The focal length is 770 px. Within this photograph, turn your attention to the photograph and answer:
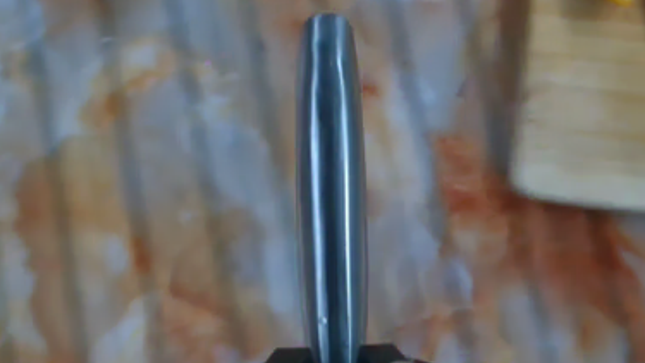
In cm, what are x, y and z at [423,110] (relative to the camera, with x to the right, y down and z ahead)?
(5.6, -3.9, 42.8)

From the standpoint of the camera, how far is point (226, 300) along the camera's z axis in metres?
0.42

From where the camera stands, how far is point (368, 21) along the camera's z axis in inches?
17.14

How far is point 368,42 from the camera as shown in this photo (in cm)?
43.4

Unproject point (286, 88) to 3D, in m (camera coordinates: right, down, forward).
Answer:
(-0.020, -0.052, 0.435)

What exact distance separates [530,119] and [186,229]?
195mm

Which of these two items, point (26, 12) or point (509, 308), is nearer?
point (509, 308)

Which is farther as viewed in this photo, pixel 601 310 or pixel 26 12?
pixel 26 12

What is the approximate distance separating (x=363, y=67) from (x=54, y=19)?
0.592ft

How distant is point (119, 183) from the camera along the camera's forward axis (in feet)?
1.43

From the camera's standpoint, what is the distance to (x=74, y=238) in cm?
43.4

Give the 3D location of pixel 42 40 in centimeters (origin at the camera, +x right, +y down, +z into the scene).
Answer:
(-16.0, -8.1, 44.8)

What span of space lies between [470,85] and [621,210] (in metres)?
0.10

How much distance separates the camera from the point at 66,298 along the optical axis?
431 mm

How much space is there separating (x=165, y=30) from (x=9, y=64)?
91 millimetres

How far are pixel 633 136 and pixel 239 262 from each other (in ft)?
0.72

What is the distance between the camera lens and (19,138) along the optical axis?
1.451 feet

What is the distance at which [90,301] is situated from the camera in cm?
43.0

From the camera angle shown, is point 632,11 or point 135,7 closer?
point 632,11

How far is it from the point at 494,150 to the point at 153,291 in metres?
0.20

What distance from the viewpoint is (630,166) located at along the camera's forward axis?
40.0cm
